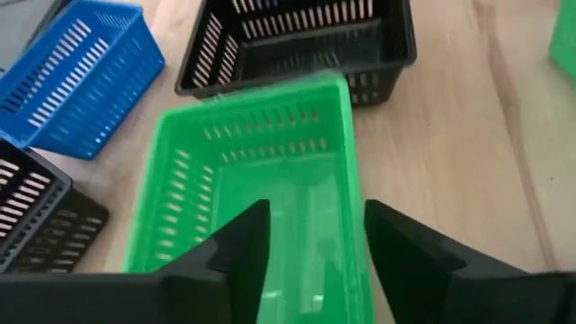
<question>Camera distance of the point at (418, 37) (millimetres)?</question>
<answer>around 232 mm</answer>
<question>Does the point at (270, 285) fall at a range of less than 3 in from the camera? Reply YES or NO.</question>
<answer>NO</answer>
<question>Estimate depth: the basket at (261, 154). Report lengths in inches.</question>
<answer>around 8.3 in</answer>
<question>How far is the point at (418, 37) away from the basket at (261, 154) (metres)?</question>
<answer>around 0.157 m</answer>
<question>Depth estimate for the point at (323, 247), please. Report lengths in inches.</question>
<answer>around 6.9 in</answer>
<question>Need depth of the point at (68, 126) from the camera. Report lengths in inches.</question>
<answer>around 9.3 in</answer>
